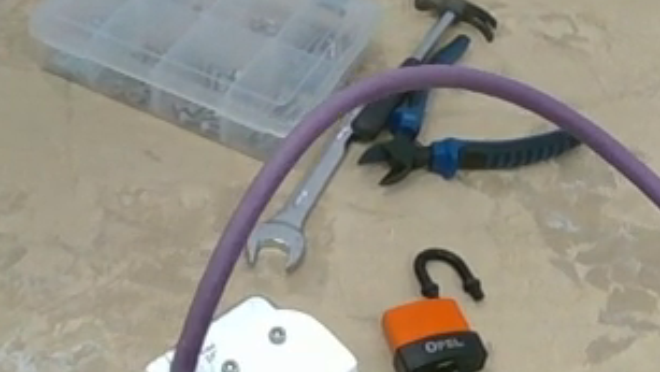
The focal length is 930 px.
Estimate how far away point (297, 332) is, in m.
0.292
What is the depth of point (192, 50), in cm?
59.6
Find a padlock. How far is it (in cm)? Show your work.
Position in the image: (437, 347)
Opposite edges: (381, 320), (463, 315)
Apparent size = sqrt((463 - 381)^2 + (320 - 315)^2) = 82 px
Real size: about 4.3 cm
Depth = focal length * real size / apparent size = 930 * 4.3 / 82 = 48.8 cm
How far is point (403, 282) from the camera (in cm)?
53.1
